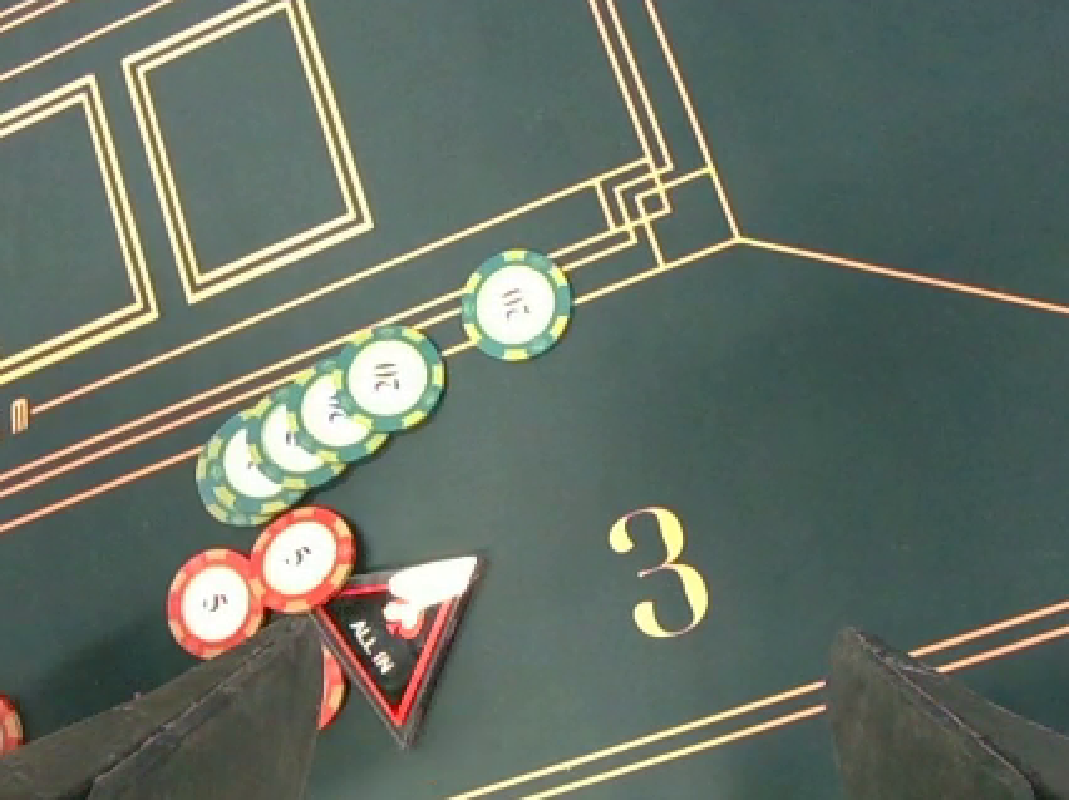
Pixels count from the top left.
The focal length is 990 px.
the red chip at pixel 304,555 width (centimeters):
4
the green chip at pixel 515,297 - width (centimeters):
4
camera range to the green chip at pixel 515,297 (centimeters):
35
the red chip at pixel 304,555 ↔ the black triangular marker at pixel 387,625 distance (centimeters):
4
